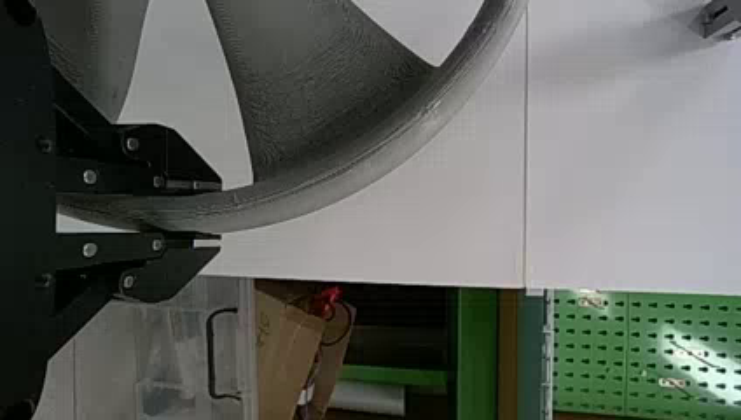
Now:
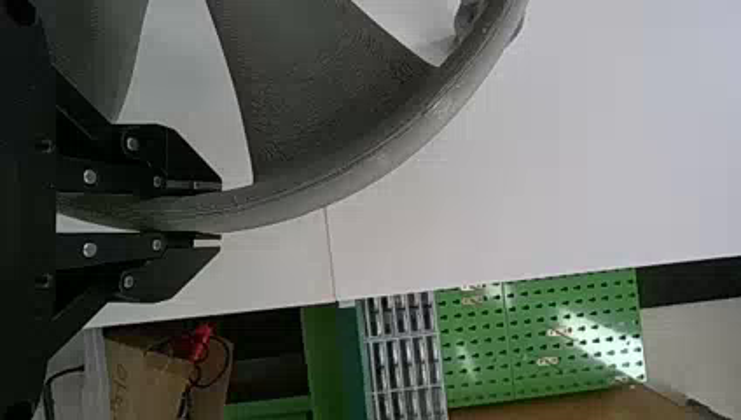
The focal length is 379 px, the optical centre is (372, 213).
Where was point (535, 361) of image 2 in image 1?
[657, 380]
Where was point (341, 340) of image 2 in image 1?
[522, 328]
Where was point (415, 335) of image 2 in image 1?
hidden
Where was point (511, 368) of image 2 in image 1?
[625, 382]
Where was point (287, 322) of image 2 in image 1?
[392, 296]
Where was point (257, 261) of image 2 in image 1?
[448, 237]
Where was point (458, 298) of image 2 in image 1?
[574, 298]
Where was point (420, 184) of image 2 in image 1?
[636, 175]
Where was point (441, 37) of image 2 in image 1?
[687, 8]
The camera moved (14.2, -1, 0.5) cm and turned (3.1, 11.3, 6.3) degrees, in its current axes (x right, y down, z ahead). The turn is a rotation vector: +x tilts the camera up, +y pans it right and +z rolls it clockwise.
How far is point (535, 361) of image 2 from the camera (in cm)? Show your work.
In image 1: (657, 380)
Lens distortion: small
Without the rotation = (657, 380) rotated by (-3.1, -11.3, -6.3) degrees = (574, 358)
Disparity in x = 574 - 535 = 39 px
Pixels from centre = 574 - 372 = 202 px
Depth = (focal length * move right - pixels from centre * move ahead) / disparity = (379 * 14.2 - 202 * 0.5) / 39 = (5381.8 - 101) / 39 = 5280.8 / 39 = 135.4 cm
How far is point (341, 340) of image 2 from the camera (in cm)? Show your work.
In image 1: (522, 328)
Lens distortion: small
Without the rotation = (522, 328) rotated by (-3.1, -11.3, -6.3) degrees = (455, 331)
Disparity in x = 455 - 341 = 114 px
Pixels from centre = 455 - 372 = 83 px
Depth = (focal length * move right - pixels from centre * move ahead) / disparity = (379 * 14.2 - 83 * 0.5) / 114 = (5381.8 - 41.5) / 114 = 5340.3 / 114 = 46.8 cm
